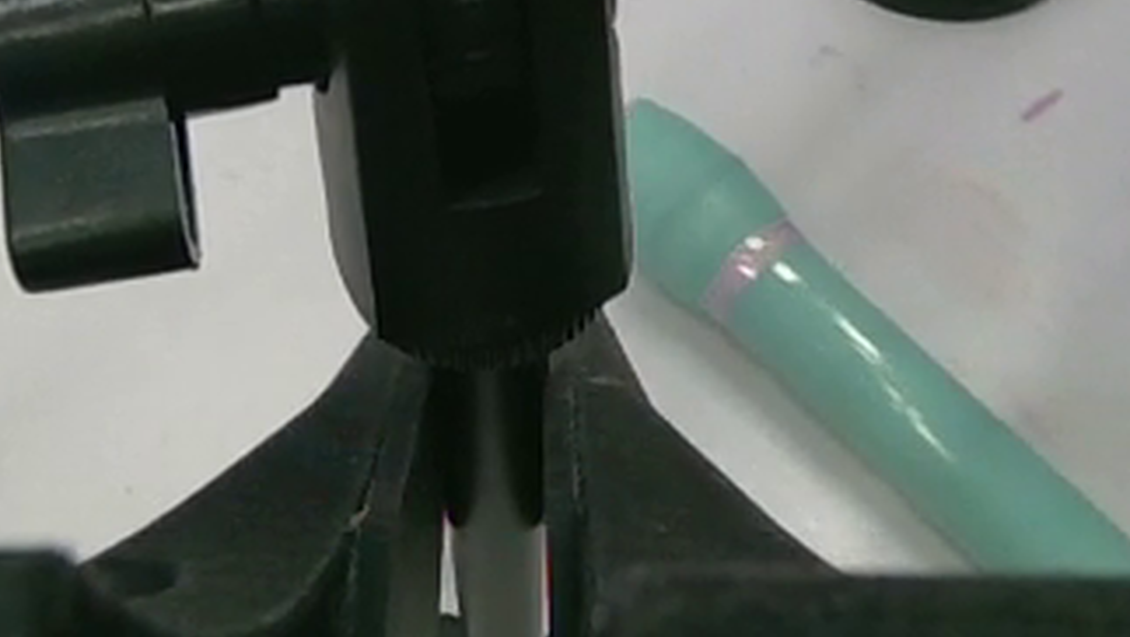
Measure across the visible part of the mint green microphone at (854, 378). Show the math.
Physical size ≈ 3.3 cm
Edge pixels: (817, 418), (900, 332)
Apparent size = √((900 - 817)² + (418 - 332)²) = 120 px
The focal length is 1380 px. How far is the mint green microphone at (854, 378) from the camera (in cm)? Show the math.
Distance from the camera = focal length · physical size / apparent size = 1380 · 3.3 / 120 = 38.0 cm
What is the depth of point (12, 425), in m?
0.41
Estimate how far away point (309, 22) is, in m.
0.09
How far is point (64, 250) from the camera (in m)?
0.08
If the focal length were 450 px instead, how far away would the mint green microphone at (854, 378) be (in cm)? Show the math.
Distance from the camera = focal length · physical size / apparent size = 450 · 3.3 / 120 = 12.4 cm
